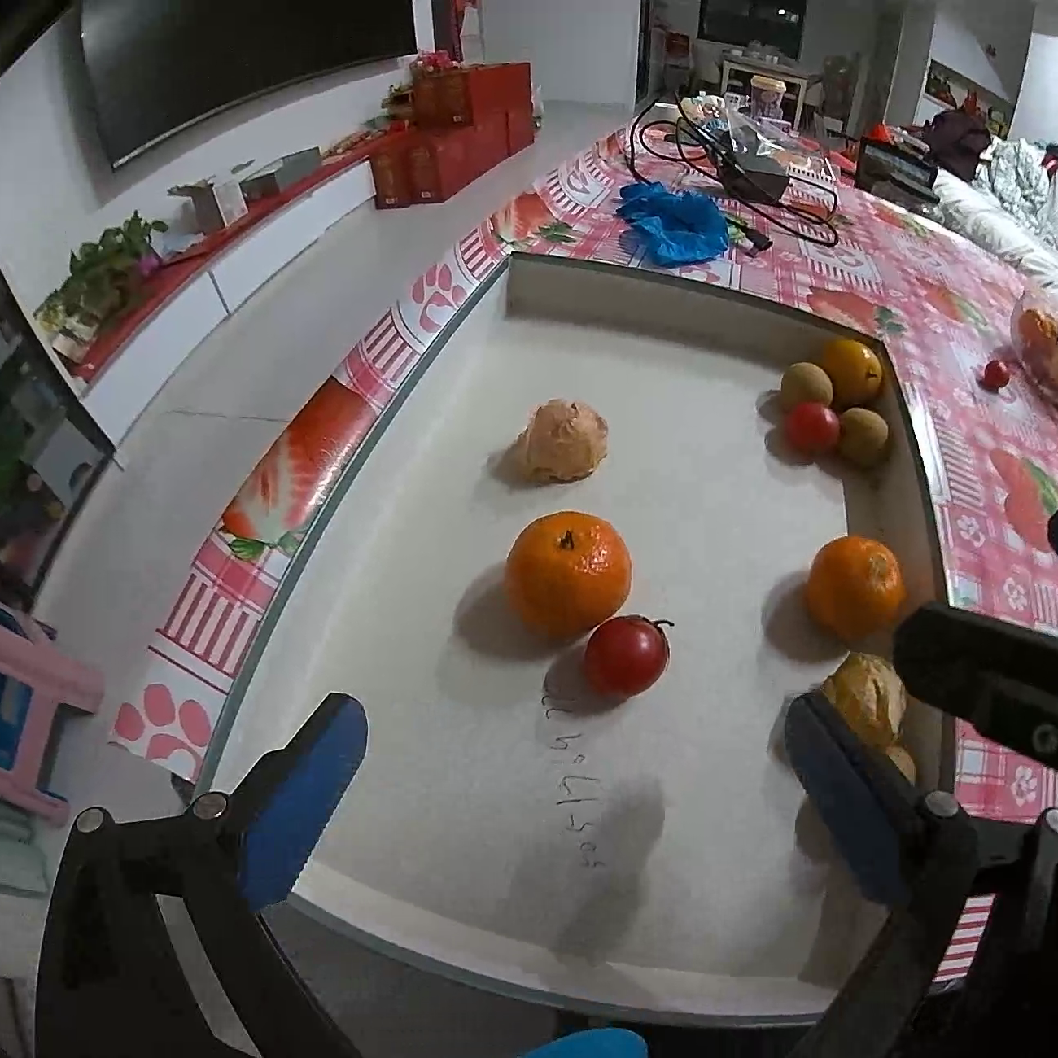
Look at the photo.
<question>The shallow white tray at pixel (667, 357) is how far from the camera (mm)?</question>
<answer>235mm</answer>
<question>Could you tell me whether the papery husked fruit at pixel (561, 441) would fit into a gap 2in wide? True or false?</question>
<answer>true</answer>
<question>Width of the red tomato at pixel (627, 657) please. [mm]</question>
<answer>24mm</answer>
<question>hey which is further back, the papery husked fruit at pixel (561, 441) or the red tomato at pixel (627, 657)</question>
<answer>the papery husked fruit</answer>
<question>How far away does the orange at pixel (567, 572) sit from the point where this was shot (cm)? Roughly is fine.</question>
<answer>14cm</answer>
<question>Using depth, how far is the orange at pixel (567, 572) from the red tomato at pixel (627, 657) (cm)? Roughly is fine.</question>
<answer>3cm</answer>
